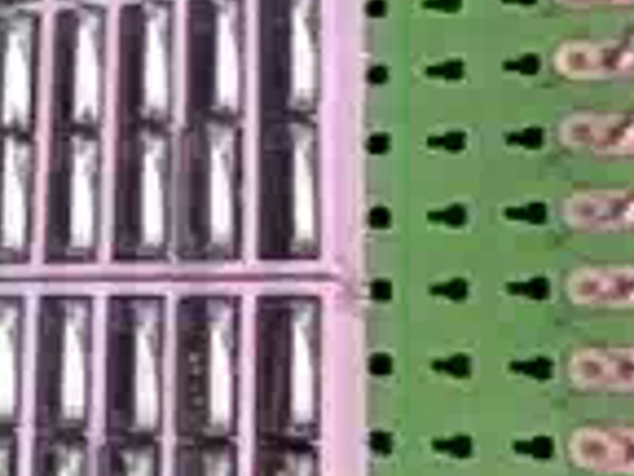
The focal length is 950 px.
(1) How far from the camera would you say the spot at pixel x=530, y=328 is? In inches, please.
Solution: 24.6 in
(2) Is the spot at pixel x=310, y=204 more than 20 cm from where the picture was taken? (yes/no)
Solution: Yes
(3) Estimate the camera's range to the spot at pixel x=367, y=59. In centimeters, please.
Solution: 66.7 cm
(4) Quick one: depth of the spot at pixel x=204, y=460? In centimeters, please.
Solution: 48.8 cm
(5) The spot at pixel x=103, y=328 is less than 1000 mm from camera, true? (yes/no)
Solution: Yes
